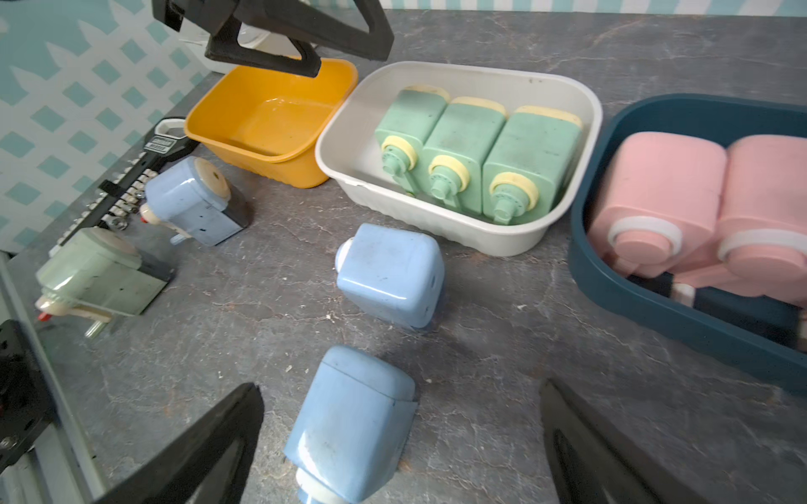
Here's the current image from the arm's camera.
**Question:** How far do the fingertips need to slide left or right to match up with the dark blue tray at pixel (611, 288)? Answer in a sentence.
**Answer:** In the left-right direction, the dark blue tray at pixel (611, 288) is displaced from the claw by 13.4 cm right.

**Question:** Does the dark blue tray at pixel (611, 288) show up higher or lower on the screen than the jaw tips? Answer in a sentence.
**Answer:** The dark blue tray at pixel (611, 288) is higher in the photo.

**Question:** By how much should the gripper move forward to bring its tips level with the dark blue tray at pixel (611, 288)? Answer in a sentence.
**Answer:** Projected onto the approach axis, the distance from the fingertips to the dark blue tray at pixel (611, 288) comes to 8.6 cm.

